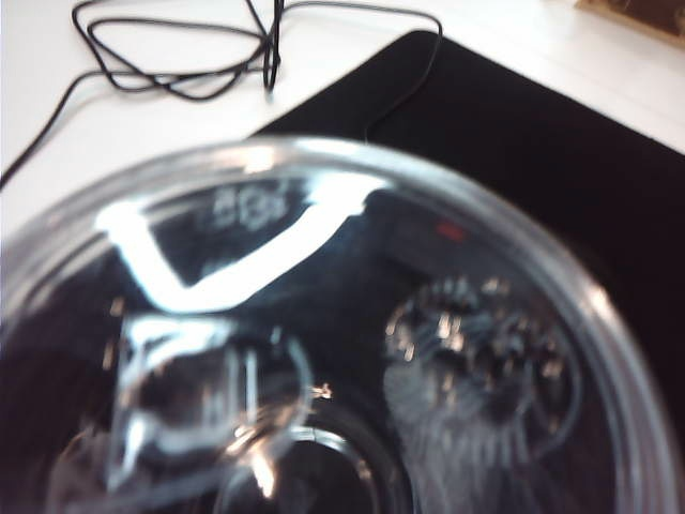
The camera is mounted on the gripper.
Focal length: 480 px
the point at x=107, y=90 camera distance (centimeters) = 28.1
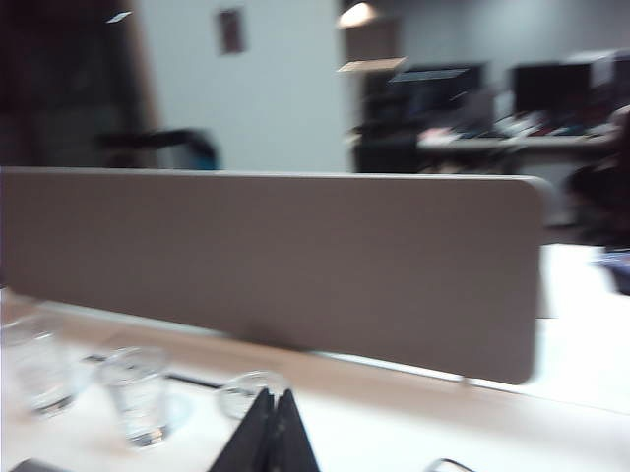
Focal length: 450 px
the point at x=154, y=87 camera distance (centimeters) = 246.8
